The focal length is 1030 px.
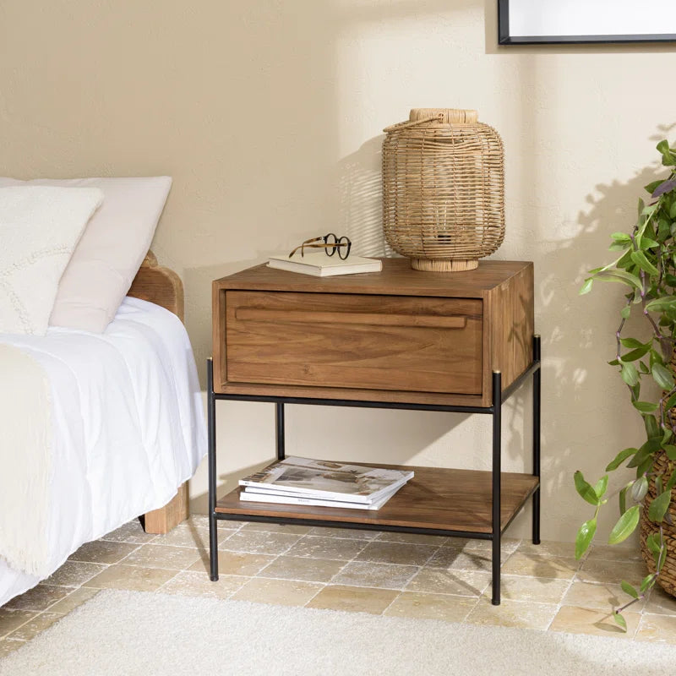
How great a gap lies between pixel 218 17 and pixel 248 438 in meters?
1.09

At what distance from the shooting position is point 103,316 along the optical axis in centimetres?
239

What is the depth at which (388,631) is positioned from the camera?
6.65 feet

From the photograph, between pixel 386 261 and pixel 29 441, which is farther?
pixel 386 261

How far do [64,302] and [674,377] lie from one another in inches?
53.4

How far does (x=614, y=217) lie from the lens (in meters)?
2.39

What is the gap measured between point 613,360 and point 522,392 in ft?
0.82

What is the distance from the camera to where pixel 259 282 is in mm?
2186

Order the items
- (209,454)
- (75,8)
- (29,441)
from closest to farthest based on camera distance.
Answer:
(29,441) < (209,454) < (75,8)

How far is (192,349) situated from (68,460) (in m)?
0.72

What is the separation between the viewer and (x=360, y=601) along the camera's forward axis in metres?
2.20

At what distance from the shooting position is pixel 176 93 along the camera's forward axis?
2.67m

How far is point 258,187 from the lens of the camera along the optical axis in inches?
104

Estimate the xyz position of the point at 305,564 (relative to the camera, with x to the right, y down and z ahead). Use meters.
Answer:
(-0.08, 0.53, 2.42)

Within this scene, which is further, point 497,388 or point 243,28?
point 243,28

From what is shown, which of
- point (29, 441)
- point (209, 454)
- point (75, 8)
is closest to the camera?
point (29, 441)

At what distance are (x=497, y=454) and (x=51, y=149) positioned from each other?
151 centimetres

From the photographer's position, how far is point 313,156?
2582 mm

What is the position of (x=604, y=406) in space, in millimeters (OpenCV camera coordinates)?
(635, 164, 2461)

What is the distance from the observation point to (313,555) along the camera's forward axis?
248 centimetres

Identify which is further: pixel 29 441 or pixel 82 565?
pixel 82 565

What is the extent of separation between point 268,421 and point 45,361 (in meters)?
0.79

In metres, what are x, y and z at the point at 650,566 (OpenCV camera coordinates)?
(0.67, 0.49, 2.21)
